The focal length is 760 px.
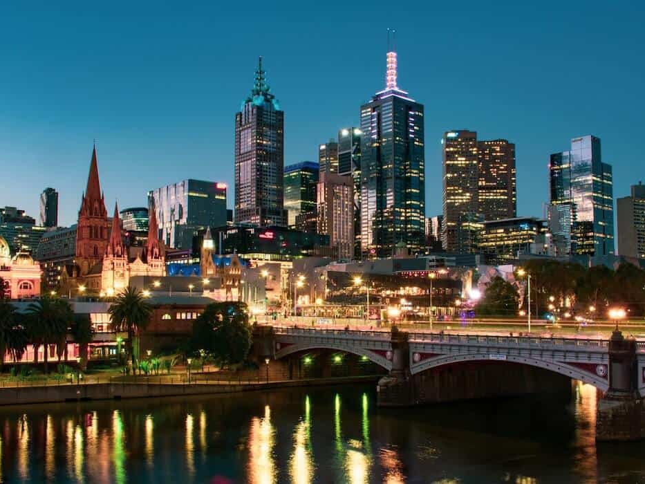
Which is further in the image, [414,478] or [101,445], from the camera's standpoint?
[101,445]

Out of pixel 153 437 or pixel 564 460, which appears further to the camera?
pixel 153 437

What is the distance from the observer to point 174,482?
62.1 m

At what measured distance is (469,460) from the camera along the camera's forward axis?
67.1m

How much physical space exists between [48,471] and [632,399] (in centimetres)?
5226

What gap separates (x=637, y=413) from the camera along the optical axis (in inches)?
2733

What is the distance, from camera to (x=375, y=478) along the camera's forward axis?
205 feet

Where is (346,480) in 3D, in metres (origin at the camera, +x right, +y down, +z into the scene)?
(1.91, 19.37, 61.85)

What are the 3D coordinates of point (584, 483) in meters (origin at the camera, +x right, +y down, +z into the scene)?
(20.11, 18.53, 58.14)

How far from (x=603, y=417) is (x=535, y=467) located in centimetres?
970

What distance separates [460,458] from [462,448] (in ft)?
13.4

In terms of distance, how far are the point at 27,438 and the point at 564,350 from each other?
54865mm

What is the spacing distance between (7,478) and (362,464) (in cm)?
2988

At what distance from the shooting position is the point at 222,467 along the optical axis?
66240 mm

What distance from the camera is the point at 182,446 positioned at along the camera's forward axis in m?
75.2

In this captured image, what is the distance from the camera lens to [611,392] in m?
69.6

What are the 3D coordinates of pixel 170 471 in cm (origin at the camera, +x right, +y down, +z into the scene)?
(-1308, 1970, 6582)

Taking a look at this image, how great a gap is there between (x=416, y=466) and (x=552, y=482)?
1182cm

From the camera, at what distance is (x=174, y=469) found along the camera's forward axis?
6613cm

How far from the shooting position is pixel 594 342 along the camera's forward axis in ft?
247
